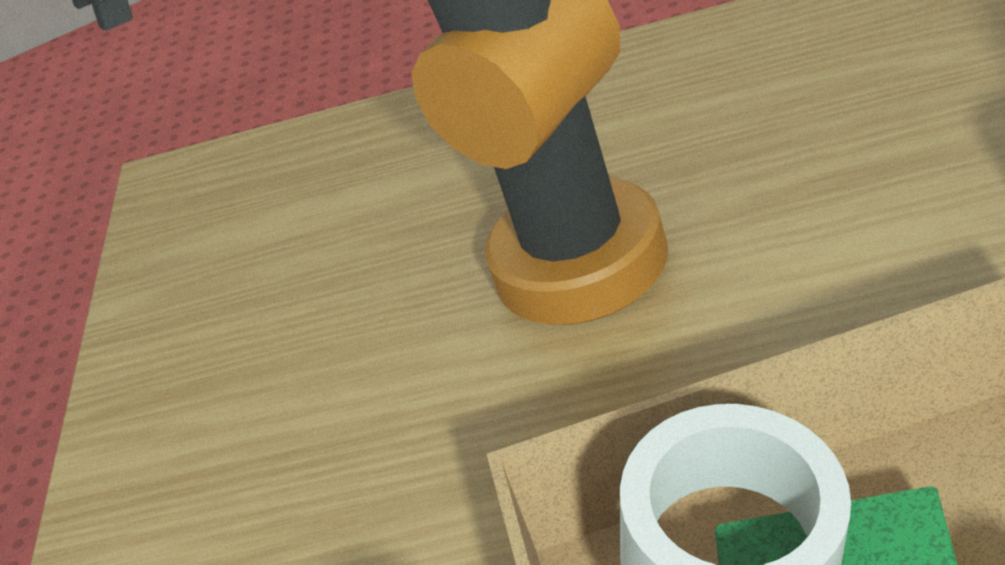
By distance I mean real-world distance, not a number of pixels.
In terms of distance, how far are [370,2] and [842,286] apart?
7.648 ft

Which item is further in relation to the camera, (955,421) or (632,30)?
(632,30)

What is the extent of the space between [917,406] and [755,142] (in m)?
0.299

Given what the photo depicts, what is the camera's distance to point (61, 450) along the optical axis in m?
1.091

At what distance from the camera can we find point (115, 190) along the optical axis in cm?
295.3

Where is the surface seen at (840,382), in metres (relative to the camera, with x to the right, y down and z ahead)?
(0.174, 0.052, 0.874)

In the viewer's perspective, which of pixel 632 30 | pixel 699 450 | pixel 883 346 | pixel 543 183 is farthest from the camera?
pixel 632 30

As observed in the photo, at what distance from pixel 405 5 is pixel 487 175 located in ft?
6.703

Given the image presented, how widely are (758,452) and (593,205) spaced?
0.271 metres

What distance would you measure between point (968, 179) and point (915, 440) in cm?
22.9

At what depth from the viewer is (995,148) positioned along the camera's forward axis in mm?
1068

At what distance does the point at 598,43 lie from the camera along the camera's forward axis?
0.979m

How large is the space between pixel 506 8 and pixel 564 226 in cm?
15.0

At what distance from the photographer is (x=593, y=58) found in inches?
38.52

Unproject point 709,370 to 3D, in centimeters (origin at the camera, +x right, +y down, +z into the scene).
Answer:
(12.0, 5.1, 98.3)

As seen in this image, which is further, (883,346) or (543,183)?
(543,183)

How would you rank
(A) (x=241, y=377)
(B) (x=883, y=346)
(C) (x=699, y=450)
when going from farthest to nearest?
1. (A) (x=241, y=377)
2. (B) (x=883, y=346)
3. (C) (x=699, y=450)

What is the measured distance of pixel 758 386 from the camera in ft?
2.839

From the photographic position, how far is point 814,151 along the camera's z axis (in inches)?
43.96

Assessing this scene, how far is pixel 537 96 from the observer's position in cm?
94.2

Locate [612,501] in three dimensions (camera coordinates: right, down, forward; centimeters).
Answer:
(5.8, 11.5, 89.4)

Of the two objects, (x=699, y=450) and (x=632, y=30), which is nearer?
(x=699, y=450)

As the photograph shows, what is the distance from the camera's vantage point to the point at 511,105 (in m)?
0.946
